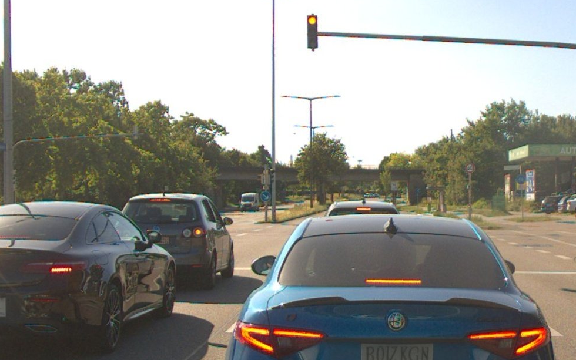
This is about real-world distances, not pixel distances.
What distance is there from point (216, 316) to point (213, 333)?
4.74 feet

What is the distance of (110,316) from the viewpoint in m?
9.62

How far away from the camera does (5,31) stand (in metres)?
26.6

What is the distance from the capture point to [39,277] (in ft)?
28.9

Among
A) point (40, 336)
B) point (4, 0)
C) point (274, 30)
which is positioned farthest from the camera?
point (274, 30)

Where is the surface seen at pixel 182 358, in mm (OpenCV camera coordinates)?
(-1007, 1637, 9241)

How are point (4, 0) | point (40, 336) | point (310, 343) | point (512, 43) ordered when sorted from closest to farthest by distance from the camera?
point (310, 343), point (40, 336), point (512, 43), point (4, 0)

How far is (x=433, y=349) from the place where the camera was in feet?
15.0

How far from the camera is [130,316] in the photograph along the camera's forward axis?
404 inches

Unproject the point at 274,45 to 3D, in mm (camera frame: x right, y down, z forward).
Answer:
(-843, -8283, 61900)

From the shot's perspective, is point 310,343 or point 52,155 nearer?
point 310,343

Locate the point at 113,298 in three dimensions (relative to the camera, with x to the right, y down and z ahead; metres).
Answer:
(-1.72, 1.11, 9.60)

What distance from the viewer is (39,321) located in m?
8.73

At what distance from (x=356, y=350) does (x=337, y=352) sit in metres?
0.23

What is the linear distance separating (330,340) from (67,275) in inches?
188

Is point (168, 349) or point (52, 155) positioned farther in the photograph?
point (52, 155)

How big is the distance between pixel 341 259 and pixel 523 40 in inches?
819

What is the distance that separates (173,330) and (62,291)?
2.67 meters

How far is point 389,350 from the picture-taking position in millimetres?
4475

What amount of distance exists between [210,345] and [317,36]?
15.6 metres

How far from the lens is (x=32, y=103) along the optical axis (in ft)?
241

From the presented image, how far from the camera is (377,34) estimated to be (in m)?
24.7
